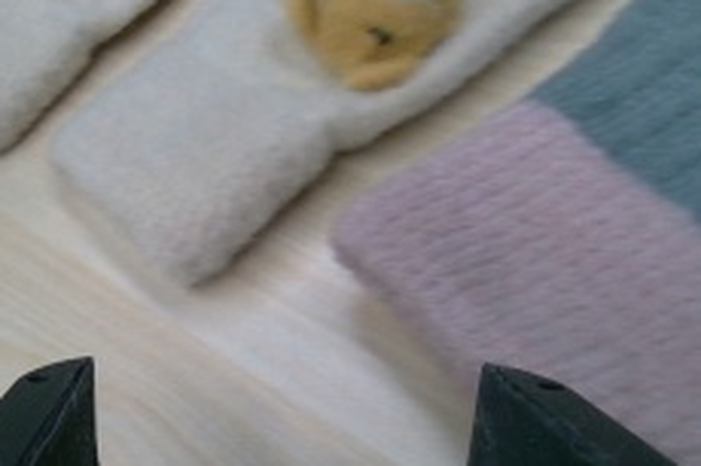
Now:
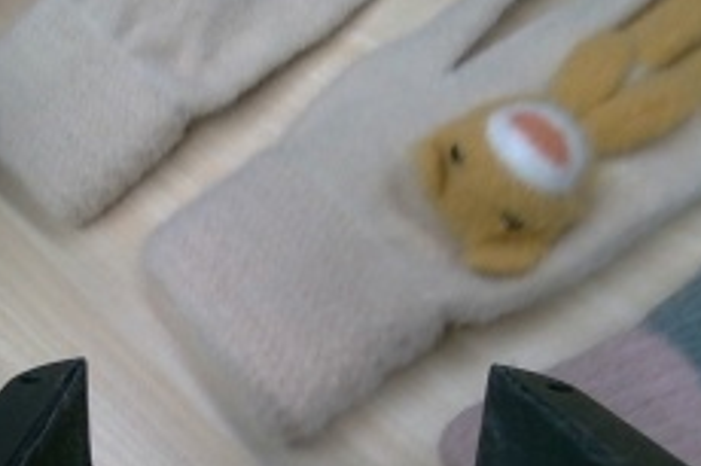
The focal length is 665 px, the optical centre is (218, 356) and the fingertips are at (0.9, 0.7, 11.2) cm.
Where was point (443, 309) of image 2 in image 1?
[326, 125]
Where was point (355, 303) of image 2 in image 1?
[239, 135]
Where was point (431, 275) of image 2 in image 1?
[312, 101]
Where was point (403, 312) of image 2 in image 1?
[287, 133]
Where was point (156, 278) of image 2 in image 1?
[60, 166]
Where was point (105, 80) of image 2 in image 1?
[9, 18]
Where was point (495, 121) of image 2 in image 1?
out of view
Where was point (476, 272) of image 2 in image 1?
[356, 89]
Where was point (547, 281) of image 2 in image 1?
[426, 86]
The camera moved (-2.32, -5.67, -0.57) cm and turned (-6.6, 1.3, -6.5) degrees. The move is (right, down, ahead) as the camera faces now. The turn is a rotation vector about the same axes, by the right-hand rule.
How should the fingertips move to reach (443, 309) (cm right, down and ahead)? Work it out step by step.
In image 1: (326, 125)
Lens distortion: small
Corrected for the turn = (326, 125) rotated by (6.6, -1.3, 6.5) degrees = (346, 50)
Disparity in y = 50 - 309 = -259 px
Pixels from centre = 50 - 356 = -306 px
Depth = (focal length × move down - pixels from centre × move ahead) / disparity = (665 × (-5.67) - (-306) × (-0.57)) / (-259) = (-3770.55 - 174.42) / (-259) = -3944.97 / (-259) = 15.2 cm
Right of the camera = (x - centre x) × depth / focal length = (443 - 218) × 15.2 / 665 = 5.1 cm
Down from the camera = (y - centre y) × depth / focal length = (309 - 356) × 15.2 / 665 = -1.1 cm
From the fingertips = (right, down, depth) - fingertips = (5.1, -1.1, 15.2) - (0.9, 0.7, 11.2) = (4.2, -1.8, 4.0) cm
Would closing now pinch that exact spot? no
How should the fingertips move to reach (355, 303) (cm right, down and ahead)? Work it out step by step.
In image 1: (239, 135)
Lens distortion: small
Corrected for the turn = (239, 135) rotated by (6.6, -1.3, 6.5) degrees = (255, 50)
Disparity in y = 50 - 303 = -253 px
Pixels from centre = 50 - 356 = -306 px
Depth = (focal length × move down - pixels from centre × move ahead) / disparity = (665 × (-5.67) - (-306) × (-0.57)) / (-253) = (-3770.55 - 174.42) / (-253) = -3944.97 / (-253) = 15.6 cm
Right of the camera = (x - centre x) × depth / focal length = (355 - 218) × 15.6 / 665 = 3.2 cm
Down from the camera = (y - centre y) × depth / focal length = (303 - 356) × 15.6 / 665 = -1.2 cm
From the fingertips = (right, down, depth) - fingertips = (3.2, -1.2, 15.6) - (0.9, 0.7, 11.2) = (2.3, -1.9, 4.4) cm
Would closing now pinch that exact spot? no
